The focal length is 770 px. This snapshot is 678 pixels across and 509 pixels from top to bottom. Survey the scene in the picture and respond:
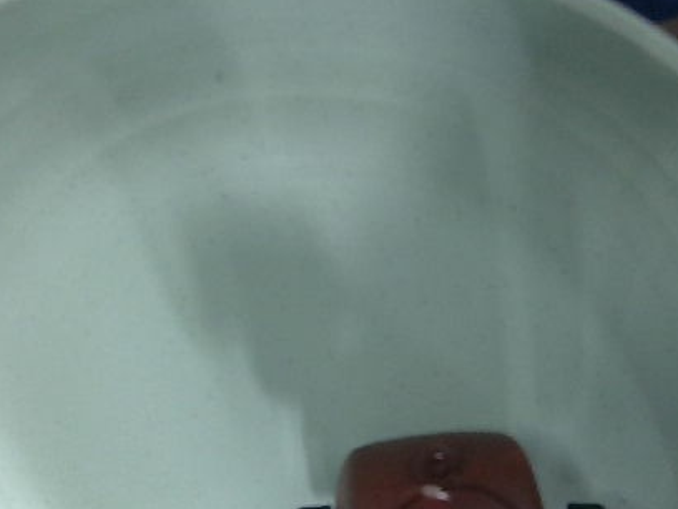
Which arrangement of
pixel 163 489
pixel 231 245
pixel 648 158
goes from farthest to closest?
pixel 163 489, pixel 231 245, pixel 648 158

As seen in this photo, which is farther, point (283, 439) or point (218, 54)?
point (283, 439)

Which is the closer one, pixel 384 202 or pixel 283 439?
pixel 384 202

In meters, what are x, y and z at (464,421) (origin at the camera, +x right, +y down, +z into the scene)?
(0.026, 0.034, 0.155)

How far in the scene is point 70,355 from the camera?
153 mm

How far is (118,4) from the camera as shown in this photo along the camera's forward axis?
11.1 cm

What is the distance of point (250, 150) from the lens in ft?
0.440

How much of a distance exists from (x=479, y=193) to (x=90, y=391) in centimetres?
8.6

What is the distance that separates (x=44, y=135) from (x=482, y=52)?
0.073 m

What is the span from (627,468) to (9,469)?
5.05 inches

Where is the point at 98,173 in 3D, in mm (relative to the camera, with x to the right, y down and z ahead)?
(-41, -14, 137)

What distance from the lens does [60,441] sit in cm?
16.1

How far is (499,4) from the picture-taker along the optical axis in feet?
0.346

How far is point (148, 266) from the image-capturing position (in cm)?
14.5

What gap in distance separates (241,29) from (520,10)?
4.2 centimetres

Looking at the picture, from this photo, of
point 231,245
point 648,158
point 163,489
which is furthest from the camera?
point 163,489

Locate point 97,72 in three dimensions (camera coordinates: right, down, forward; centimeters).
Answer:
(-3.8, -2.8, 12.4)

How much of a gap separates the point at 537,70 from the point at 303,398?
78 millimetres

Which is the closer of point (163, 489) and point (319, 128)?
point (319, 128)

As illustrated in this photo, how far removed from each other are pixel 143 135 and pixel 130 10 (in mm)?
25

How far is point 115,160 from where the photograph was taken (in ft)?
0.445

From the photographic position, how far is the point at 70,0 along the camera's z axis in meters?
0.108

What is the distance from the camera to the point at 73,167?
0.136 m
